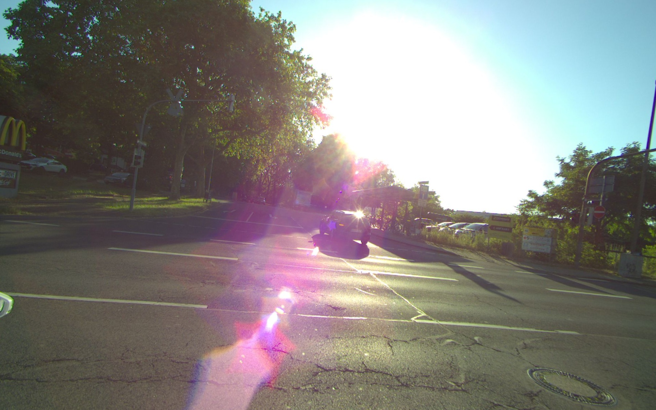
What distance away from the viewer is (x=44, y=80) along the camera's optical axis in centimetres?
1882

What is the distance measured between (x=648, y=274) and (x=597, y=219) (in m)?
4.47

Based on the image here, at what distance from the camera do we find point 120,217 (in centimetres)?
1516

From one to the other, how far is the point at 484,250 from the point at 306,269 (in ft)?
50.8

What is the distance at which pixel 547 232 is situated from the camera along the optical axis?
18.3 metres

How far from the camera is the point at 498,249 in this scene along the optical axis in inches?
795

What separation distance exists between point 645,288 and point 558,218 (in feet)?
24.8

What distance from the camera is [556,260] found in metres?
19.3

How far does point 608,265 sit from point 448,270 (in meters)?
15.2

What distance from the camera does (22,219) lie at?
36.6 feet

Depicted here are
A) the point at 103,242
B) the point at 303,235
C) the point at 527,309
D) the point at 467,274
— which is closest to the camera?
the point at 527,309

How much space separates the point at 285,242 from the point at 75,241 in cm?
680

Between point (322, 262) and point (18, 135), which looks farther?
point (18, 135)

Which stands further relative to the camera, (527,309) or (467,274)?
(467,274)

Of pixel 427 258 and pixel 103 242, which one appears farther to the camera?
pixel 427 258

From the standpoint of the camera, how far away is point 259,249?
34.8ft

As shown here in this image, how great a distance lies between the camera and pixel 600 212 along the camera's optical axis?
16.2 m

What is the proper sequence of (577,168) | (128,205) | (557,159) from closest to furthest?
(128,205) → (577,168) → (557,159)

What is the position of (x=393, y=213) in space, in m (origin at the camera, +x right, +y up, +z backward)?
(6.27, 0.09, -32.92)

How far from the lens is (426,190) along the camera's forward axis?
22.1m

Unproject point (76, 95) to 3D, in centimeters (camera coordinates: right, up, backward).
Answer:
(-1507, 678, -2004)

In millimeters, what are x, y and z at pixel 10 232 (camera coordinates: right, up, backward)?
(-7970, -447, -8422)

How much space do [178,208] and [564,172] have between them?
26.2 metres
